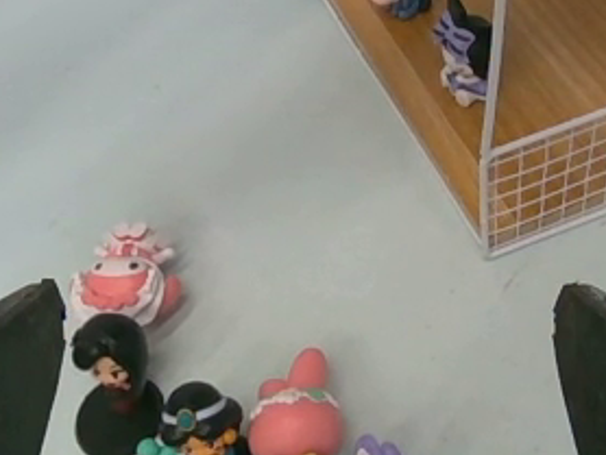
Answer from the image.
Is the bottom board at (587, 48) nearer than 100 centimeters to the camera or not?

Yes.

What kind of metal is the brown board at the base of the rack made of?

The brown board isn't metal; it looks like wood.

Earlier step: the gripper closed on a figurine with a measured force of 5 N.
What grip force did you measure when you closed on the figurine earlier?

I measured a grip force of 5 N.

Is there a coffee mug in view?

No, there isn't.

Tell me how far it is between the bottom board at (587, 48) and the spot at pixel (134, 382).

33.3 centimeters.

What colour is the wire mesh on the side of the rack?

The wire mesh is white.

